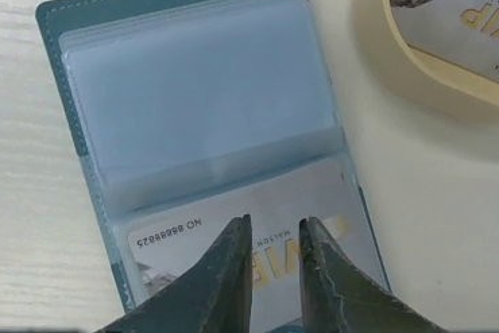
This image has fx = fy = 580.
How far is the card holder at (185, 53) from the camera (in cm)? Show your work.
Real size ≈ 10.0 cm
Edges: (98, 217), (347, 147)
Apparent size = sqrt((347 - 98)^2 + (217 - 147)^2) = 259 px
Distance = focal length * real size / apparent size = 580 * 10.0 / 259 = 22.4 cm
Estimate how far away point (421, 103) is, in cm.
24.4
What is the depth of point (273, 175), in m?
0.23
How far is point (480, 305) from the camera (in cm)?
25.3
